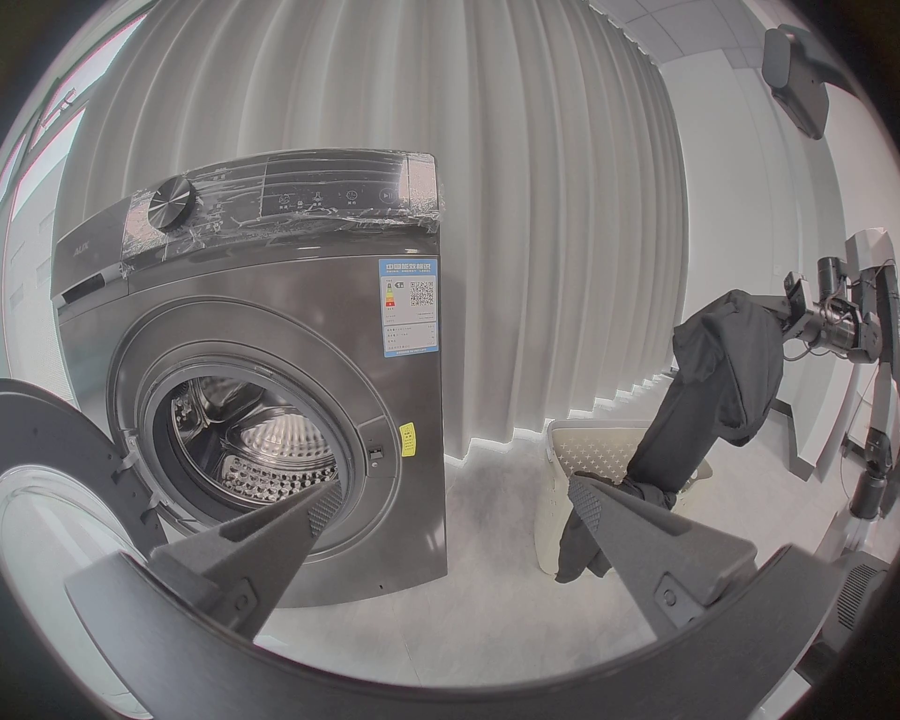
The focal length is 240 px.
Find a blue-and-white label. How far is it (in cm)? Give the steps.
Location: (408, 278)
Edge pixels: (407, 257), (412, 353)
Apparent span = √((412 - 407)² + (353 - 257)²) = 96 px
Physical span ≈ 11.0 cm
Depth = focal length · physical span / apparent span = 240 · 11.0 / 96 = 27.5 cm
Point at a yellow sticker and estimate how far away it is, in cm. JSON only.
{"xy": [408, 431], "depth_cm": 31.6}
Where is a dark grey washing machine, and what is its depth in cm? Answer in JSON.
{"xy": [251, 338], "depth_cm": 21.8}
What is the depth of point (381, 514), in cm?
34.8
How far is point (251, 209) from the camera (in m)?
0.17
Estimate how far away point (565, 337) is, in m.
1.02
